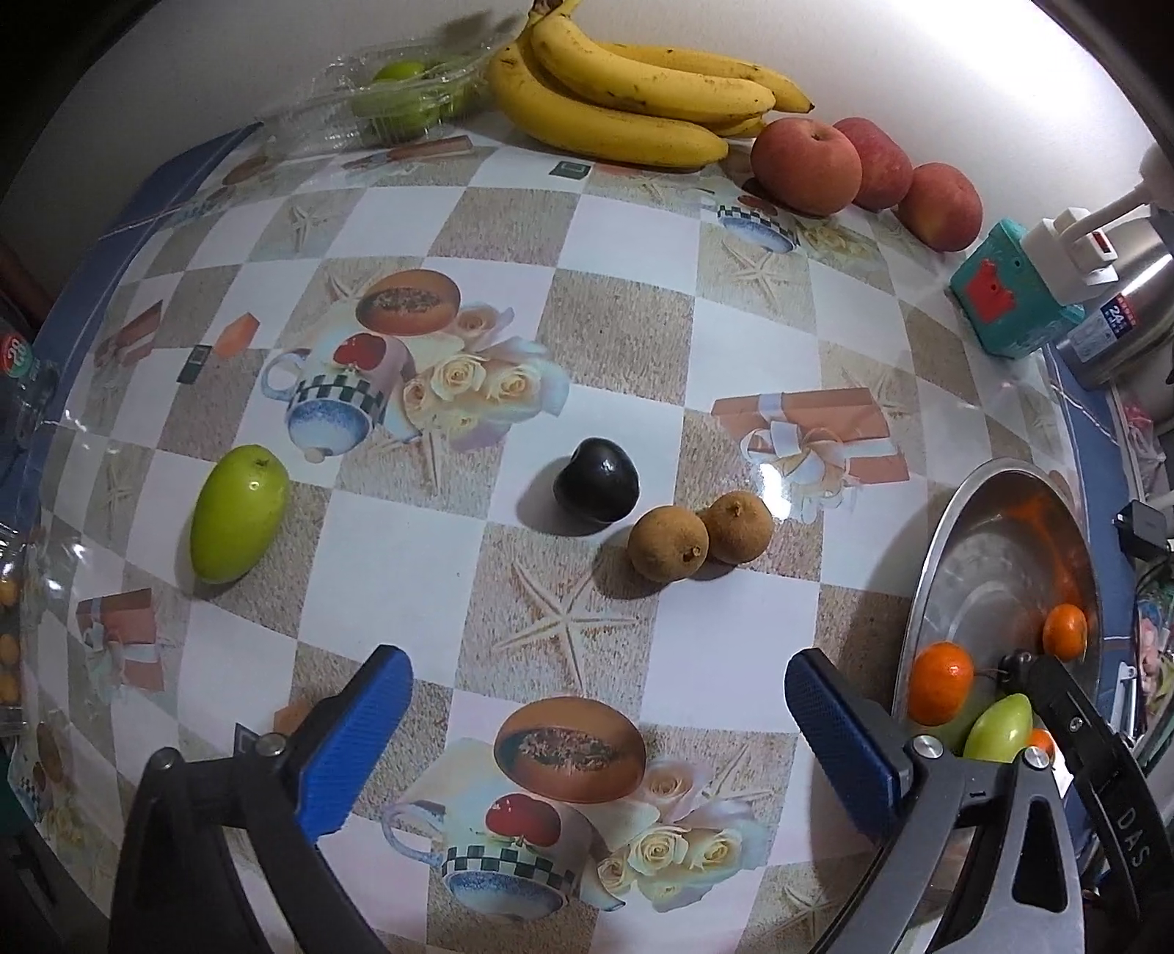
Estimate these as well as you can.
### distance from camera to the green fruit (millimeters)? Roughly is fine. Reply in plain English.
The image puts the green fruit at a depth of 123 mm.

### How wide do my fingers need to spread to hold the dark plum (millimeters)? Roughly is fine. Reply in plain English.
Edge to edge, the dark plum spans 27 mm.

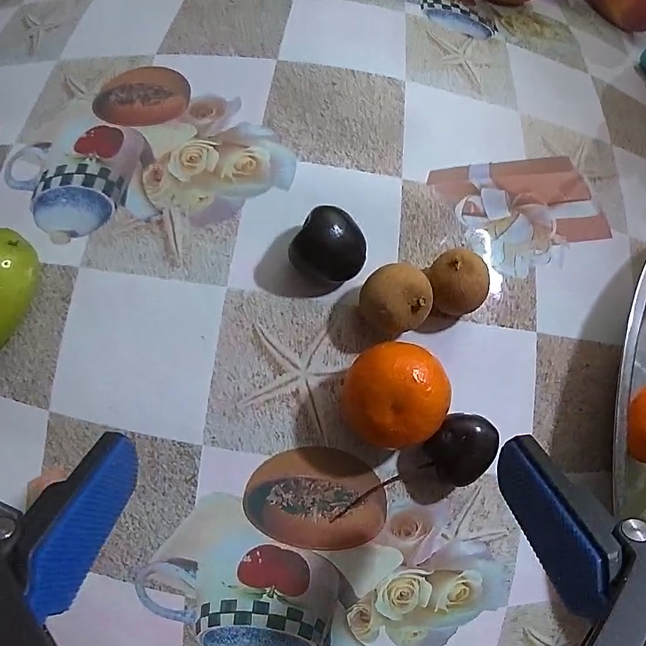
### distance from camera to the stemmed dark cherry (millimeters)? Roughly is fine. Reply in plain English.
The image puts the stemmed dark cherry at a depth of 140 mm.

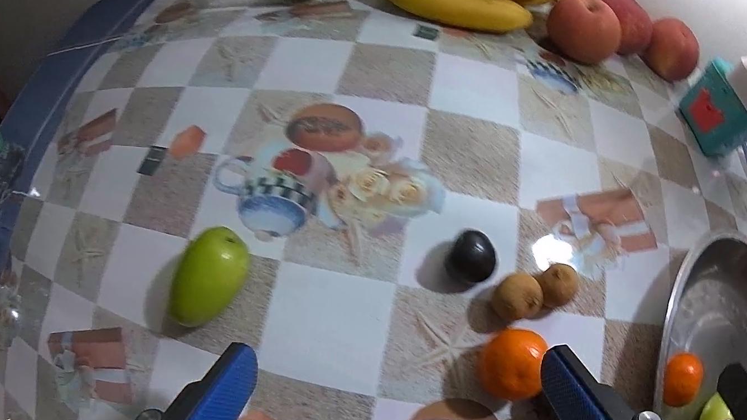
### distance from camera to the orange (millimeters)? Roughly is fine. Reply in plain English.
The image puts the orange at a depth of 145 mm.

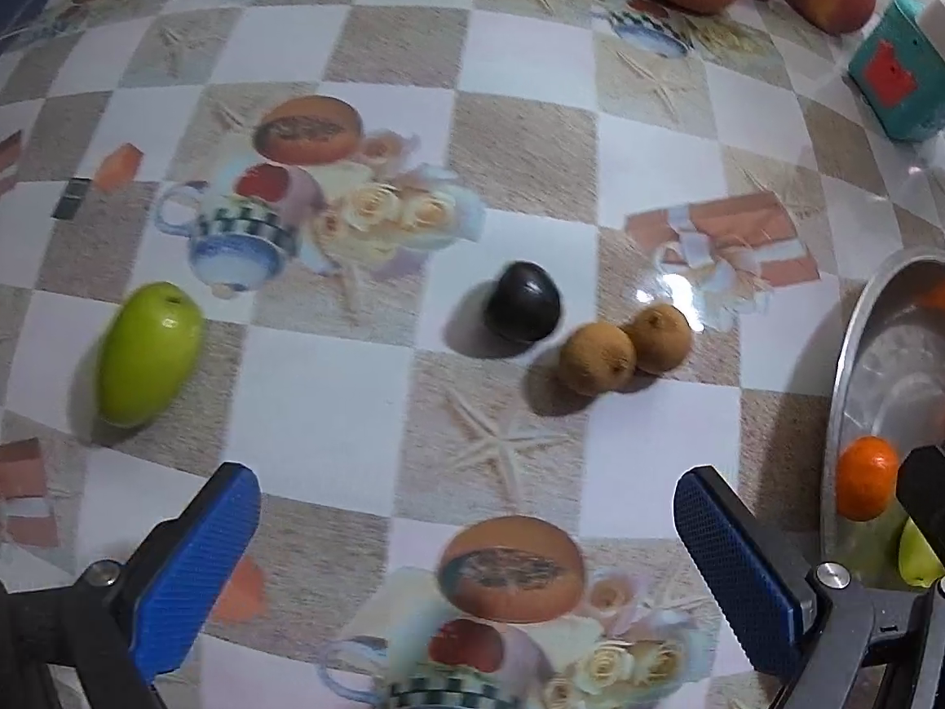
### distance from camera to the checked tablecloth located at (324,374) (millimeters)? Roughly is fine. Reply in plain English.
The image puts the checked tablecloth at a depth of 179 mm.

